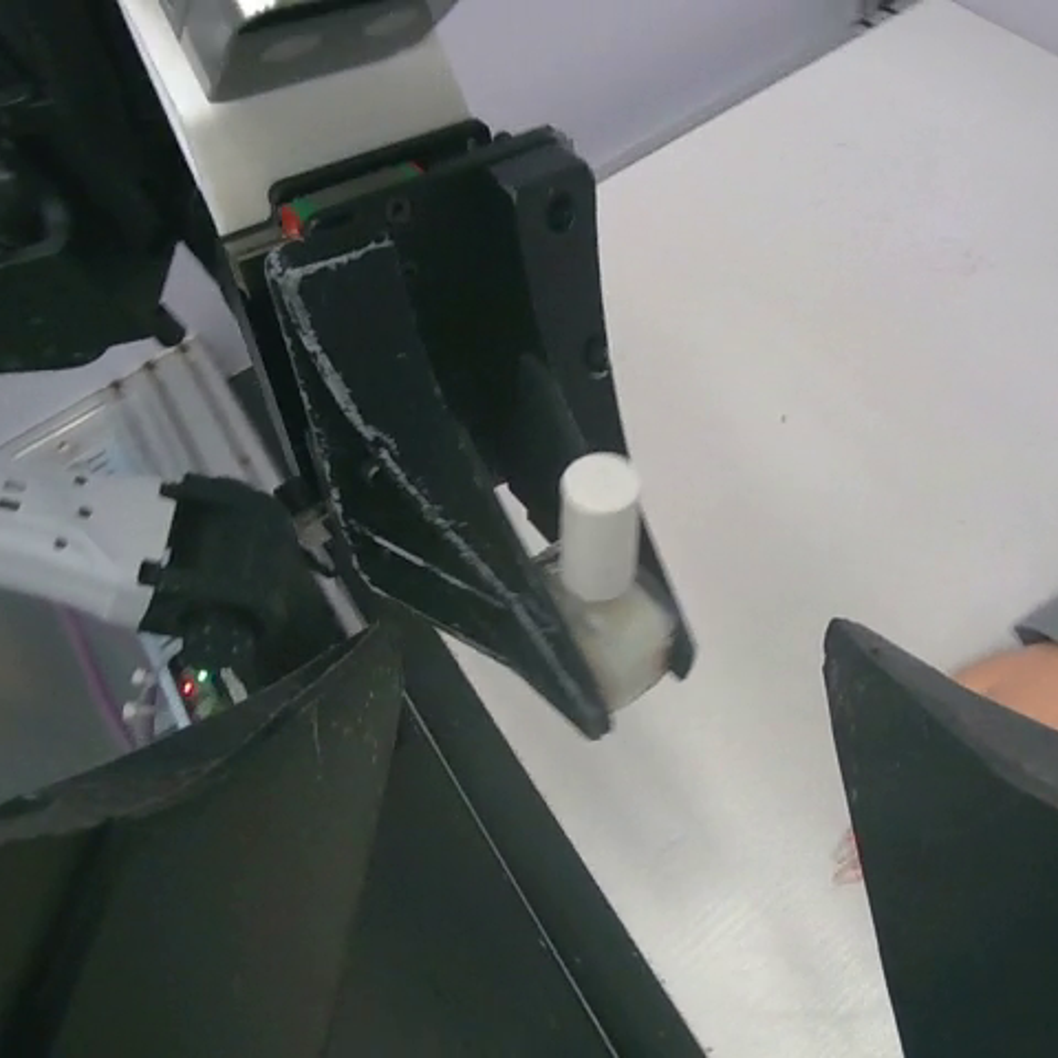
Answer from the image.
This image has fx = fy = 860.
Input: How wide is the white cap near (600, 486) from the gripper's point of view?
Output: 1.5 cm
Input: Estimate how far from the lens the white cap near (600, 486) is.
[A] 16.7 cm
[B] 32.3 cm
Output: [A] 16.7 cm
